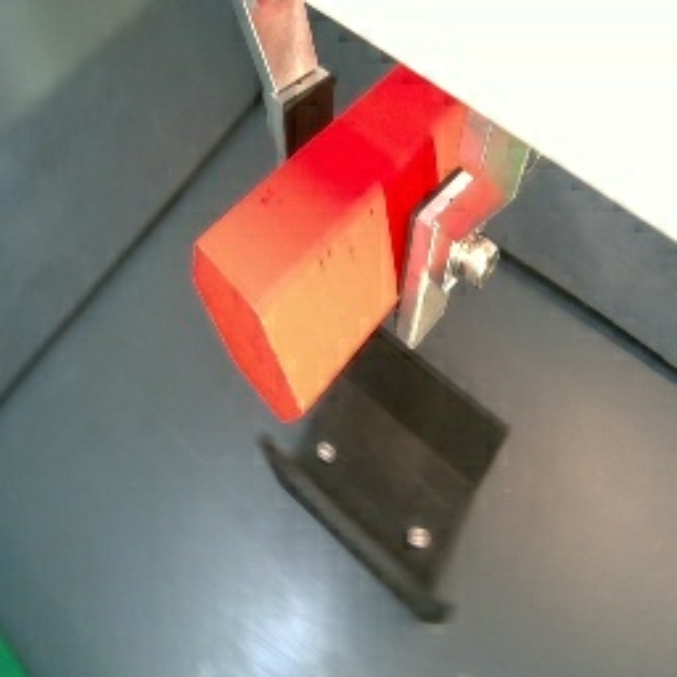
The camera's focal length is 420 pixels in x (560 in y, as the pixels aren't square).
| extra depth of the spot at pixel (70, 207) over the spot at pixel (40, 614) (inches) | 2.5 |
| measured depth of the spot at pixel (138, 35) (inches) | 14.0 |
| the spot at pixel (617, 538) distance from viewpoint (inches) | 11.0 |
